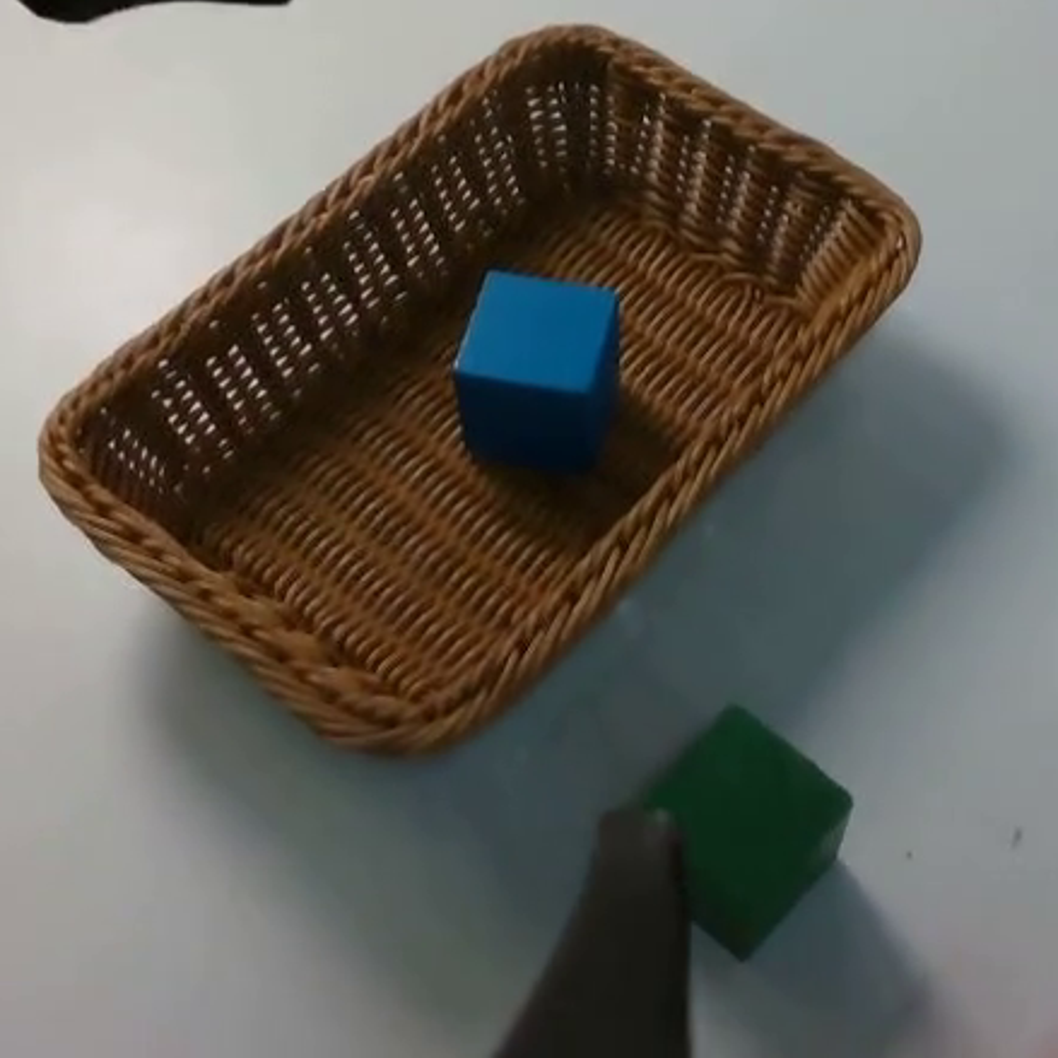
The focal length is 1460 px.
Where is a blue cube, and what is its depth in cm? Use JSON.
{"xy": [533, 367], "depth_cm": 52.4}
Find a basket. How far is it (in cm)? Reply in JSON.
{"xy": [410, 709], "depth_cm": 44.6}
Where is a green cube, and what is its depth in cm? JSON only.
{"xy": [750, 823], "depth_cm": 44.6}
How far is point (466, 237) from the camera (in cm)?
62.3
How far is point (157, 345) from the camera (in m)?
0.531
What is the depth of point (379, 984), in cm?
47.3
